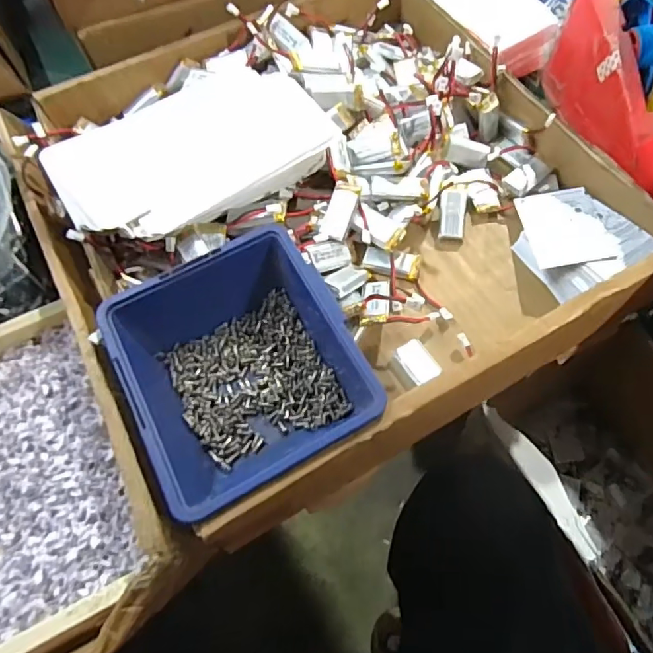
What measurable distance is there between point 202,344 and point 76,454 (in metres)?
0.10

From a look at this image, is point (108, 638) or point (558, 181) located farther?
point (558, 181)

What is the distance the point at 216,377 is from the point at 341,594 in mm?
777

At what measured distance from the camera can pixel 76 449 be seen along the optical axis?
13.10 inches

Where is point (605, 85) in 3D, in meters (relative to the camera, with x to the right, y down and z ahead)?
(0.205, -0.177, 0.361)

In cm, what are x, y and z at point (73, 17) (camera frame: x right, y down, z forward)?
(-21.2, -26.3, 45.6)

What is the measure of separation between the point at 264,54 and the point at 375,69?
9.4 centimetres

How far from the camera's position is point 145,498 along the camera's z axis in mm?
284

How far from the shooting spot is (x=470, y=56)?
423 mm

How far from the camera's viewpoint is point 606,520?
0.86 m

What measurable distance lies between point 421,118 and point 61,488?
0.35m

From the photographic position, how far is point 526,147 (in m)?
0.41

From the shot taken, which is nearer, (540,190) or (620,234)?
(620,234)

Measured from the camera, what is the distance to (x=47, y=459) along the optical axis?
0.33m

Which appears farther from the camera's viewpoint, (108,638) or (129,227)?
(129,227)

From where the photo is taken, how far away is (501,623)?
45.0 centimetres

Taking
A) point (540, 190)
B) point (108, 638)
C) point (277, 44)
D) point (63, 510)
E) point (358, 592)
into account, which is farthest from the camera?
point (358, 592)

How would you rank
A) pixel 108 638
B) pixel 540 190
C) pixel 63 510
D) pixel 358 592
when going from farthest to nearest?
pixel 358 592 > pixel 540 190 > pixel 63 510 > pixel 108 638

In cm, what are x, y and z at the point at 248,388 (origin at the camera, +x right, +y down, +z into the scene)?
(-4.8, 3.9, 34.7)

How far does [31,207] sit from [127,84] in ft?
0.47

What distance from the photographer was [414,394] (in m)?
0.29

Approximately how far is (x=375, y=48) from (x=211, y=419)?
0.34 metres

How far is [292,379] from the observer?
34.1 cm
